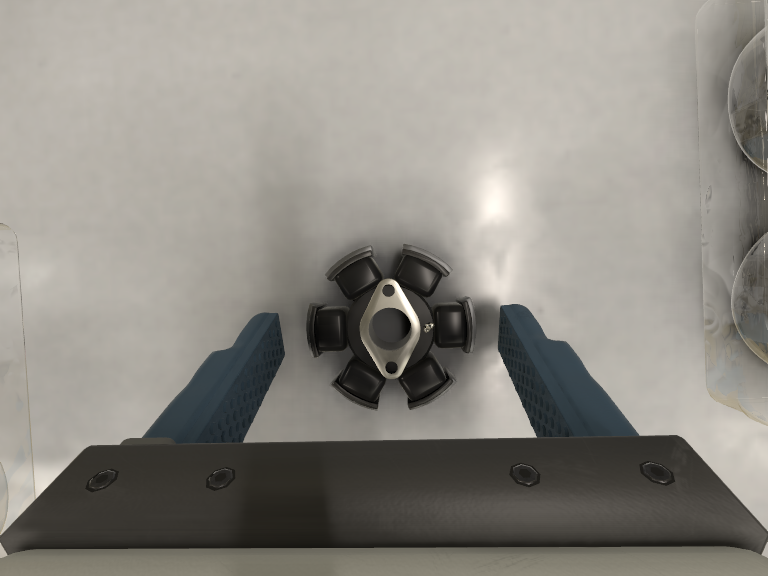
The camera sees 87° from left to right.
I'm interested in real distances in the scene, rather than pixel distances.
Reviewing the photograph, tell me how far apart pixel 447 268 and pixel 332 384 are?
0.217ft

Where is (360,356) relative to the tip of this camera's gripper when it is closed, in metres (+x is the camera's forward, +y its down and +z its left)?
(0.003, 0.011, 0.012)

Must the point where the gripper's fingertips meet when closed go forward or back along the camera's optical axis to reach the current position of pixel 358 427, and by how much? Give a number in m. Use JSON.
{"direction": "forward", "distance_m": 0.023}

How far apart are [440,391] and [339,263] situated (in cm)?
6.6

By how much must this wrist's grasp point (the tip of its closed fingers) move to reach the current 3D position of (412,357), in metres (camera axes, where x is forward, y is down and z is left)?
(0.001, 0.011, -0.010)

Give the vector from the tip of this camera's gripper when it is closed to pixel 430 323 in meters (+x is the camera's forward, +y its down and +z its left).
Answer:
(-0.002, -0.003, -0.017)

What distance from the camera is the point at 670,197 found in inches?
6.88

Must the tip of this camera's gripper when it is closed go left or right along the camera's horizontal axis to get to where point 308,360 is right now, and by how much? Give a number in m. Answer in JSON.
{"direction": "left", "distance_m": 0.037}

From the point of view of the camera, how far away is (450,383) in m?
0.16

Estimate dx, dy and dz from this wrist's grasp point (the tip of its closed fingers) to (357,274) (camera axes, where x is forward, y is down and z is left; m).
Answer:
(-0.001, -0.023, 0.013)

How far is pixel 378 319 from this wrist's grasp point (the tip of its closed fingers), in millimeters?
21

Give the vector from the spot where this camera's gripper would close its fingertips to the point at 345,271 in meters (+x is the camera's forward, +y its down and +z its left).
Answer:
(-0.001, -0.024, 0.017)

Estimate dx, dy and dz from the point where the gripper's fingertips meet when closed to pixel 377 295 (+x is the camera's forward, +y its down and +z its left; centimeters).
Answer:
(0.0, -1.4, 0.5)

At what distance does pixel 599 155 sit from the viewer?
0.18 metres

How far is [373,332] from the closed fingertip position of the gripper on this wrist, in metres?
0.02

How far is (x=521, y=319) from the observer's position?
14.3 centimetres

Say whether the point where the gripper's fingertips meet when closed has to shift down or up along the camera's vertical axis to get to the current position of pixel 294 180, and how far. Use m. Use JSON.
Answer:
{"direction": "up", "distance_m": 0.066}

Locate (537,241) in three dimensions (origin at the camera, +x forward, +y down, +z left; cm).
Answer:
(17.8, -2.1, -6.8)

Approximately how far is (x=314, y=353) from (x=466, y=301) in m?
0.06

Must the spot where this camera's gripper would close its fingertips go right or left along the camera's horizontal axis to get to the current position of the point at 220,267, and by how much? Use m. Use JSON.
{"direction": "left", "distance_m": 0.077}
